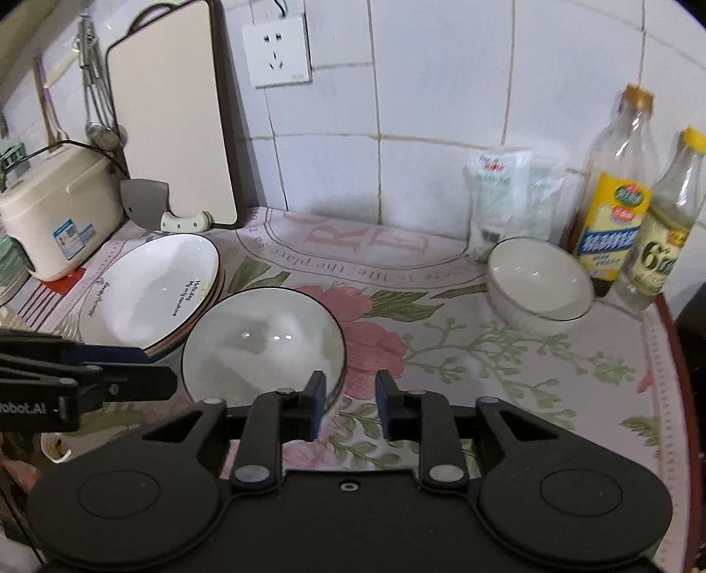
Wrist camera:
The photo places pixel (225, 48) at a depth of thirty-two centimetres.
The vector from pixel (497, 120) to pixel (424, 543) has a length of thirty-nine centimetres.
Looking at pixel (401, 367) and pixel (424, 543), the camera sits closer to pixel (424, 543).
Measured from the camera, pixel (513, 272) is thirty-three centimetres away.
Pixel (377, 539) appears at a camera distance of four centimetres.
